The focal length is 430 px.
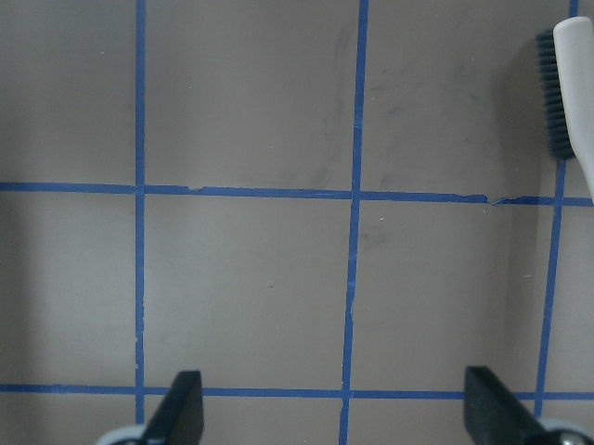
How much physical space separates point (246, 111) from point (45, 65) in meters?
0.225

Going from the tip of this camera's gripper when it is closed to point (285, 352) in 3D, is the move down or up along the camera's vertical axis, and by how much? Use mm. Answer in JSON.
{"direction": "down", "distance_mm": 99}

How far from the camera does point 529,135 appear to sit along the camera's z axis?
0.493 metres

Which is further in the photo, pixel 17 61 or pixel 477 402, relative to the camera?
pixel 17 61

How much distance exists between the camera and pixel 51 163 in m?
0.480

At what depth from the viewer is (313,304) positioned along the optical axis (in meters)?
0.506

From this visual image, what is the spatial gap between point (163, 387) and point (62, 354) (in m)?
0.124

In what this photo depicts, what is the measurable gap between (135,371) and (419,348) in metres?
0.339

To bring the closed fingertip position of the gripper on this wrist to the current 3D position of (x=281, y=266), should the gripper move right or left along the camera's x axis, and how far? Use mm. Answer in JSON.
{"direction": "left", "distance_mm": 35}

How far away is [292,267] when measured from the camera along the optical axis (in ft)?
1.643

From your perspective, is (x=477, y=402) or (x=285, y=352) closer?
(x=477, y=402)

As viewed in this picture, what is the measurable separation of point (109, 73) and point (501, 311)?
52.9cm

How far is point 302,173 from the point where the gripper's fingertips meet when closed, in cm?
34.9

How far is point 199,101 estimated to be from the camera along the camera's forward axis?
478 mm

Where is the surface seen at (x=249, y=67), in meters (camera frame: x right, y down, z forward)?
(-0.059, -0.169, 0.476)

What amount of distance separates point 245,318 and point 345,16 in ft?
1.187

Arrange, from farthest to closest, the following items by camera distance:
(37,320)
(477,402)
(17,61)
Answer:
(37,320)
(17,61)
(477,402)

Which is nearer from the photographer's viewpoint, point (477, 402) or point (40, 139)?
point (477, 402)

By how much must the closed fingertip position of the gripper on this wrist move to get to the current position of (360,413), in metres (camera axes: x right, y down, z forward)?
(0.060, 0.175, 0.361)

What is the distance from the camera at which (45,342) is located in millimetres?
501

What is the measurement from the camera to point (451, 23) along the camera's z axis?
1.565ft

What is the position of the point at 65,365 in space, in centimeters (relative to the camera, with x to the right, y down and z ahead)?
(-28.0, 17.3, 50.5)

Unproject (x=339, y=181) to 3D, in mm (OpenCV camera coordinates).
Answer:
(42, -44, 492)

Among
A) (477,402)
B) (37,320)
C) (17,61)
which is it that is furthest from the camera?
(37,320)

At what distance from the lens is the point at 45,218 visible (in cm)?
48.6

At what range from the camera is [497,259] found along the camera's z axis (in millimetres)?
507

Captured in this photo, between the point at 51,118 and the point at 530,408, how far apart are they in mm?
660
